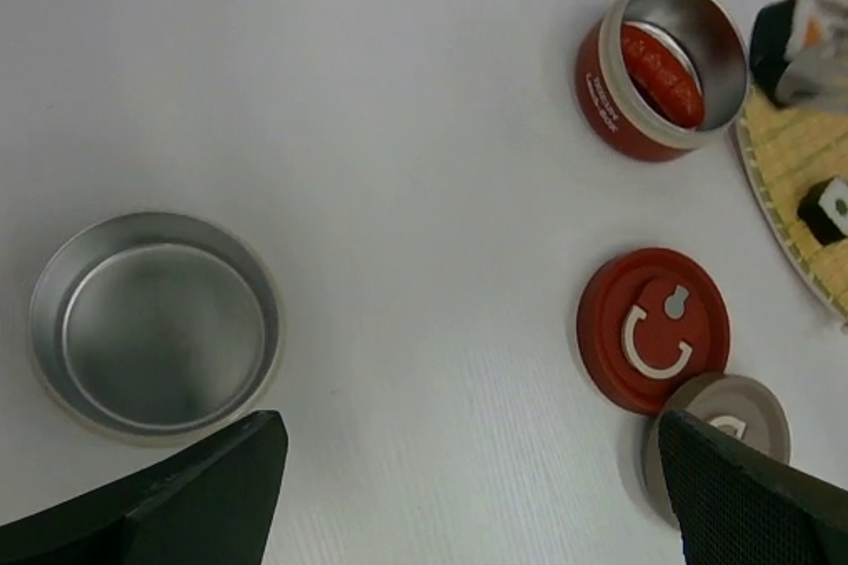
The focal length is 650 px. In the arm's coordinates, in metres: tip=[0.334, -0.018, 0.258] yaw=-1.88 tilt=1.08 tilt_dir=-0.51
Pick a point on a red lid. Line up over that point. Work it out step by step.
Red lid: at (650, 325)
Where the gripper would land: (324, 445)
Offset right in the picture ≈ 0.215 m
Offset up in the picture ≈ 0.081 m
Picture right, in the arm's axes = (cos(yaw), sin(yaw)) = (cos(-1.88), sin(-1.88)) = (-0.304, -0.953)
Picture up, in the arm's axes = (-sin(yaw), cos(yaw)) = (0.953, -0.304)
Move = offset right × picture right + offset up × picture up = 0.215 × (-0.304, -0.953) + 0.081 × (0.953, -0.304) = (0.012, -0.230) m
New position = tip + move = (0.334, -0.018) + (0.012, -0.230) = (0.346, -0.248) m
Length of the move = √(0.012² + (-0.230)²) = 0.230 m
Lined up to begin with (within 0.02 m)? 0.230 ≥ 0.02, so no
